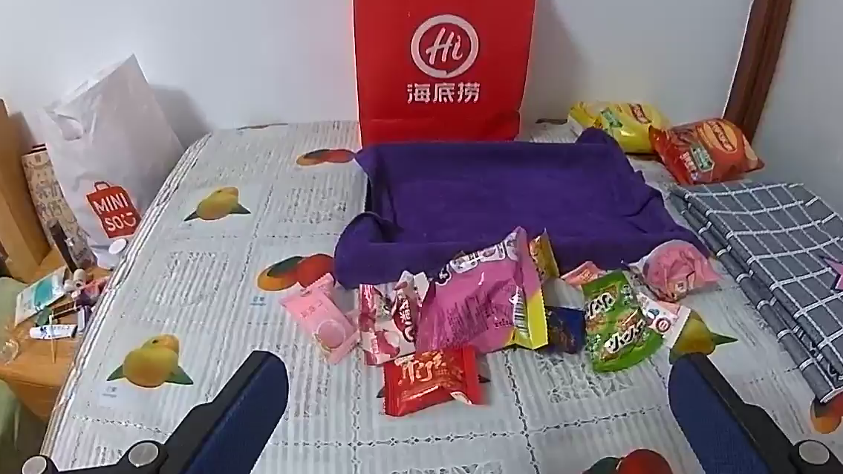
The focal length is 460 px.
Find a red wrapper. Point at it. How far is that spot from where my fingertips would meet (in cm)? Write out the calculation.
Where the fingertips would meet: pixel (477, 342), depth ≈ 13.1 cm
Red wrapper: pixel (431, 377), depth ≈ 31.4 cm
Forward = object depth − fingertip depth = 31.4 − 13.1 = 18.3 cm
Right of the fingertips ≈ -3.3 cm
Down from the fingertips ≈ 7.6 cm
Total distance = √(forward² + right² + down²) = √(18.3² + (-3.3)² + 7.6²) = 20.1 cm
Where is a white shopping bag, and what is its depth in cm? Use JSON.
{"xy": [114, 146], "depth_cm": 48.4}
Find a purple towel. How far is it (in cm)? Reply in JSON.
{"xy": [440, 200], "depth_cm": 52.6}
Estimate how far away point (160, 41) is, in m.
0.546
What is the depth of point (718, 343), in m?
0.376
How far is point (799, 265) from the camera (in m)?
0.435
